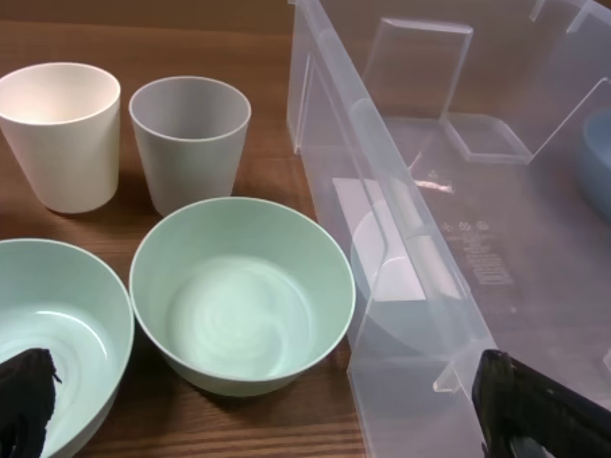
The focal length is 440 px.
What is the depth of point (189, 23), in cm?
56.2
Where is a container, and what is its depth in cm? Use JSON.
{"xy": [459, 72], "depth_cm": 43.1}
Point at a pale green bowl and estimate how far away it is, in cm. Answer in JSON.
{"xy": [243, 288], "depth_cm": 28.1}
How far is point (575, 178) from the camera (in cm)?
39.4
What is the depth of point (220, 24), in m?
0.570
